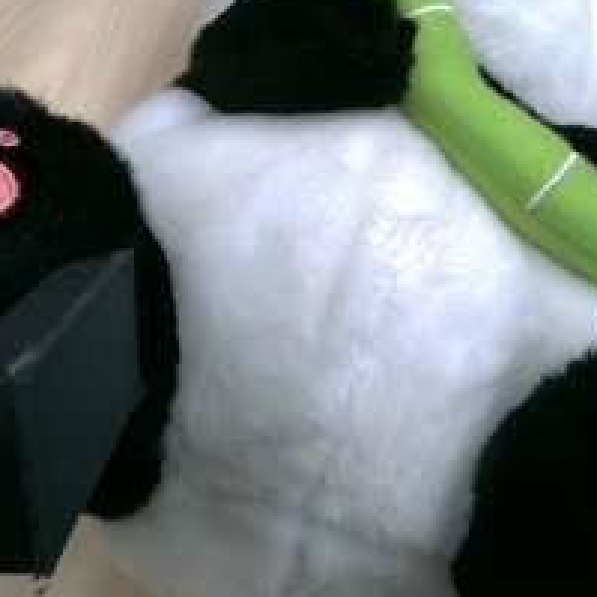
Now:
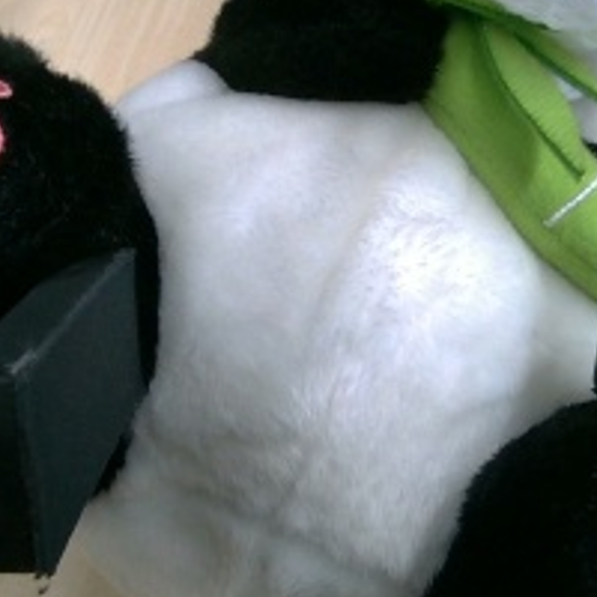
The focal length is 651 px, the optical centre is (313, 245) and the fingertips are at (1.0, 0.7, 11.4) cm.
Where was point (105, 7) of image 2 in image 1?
[120, 24]
